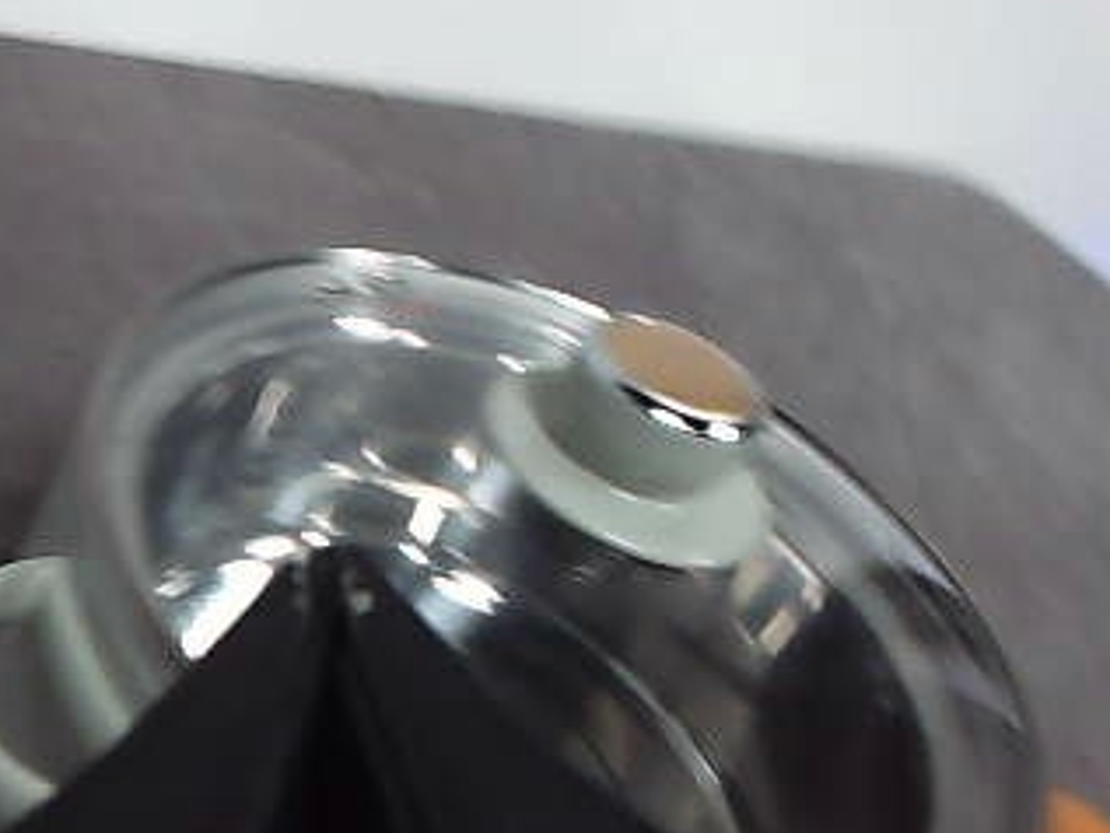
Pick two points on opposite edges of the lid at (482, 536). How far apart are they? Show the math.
Actual size ≈ 24.0 cm
Opposite edges: (87, 413), (1020, 704)
Size in pixels = √((1020 − 87)² + (704 − 413)²) = 977 px
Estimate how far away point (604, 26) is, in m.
1.01
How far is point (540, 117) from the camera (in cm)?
98.2
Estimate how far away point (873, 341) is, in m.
0.86
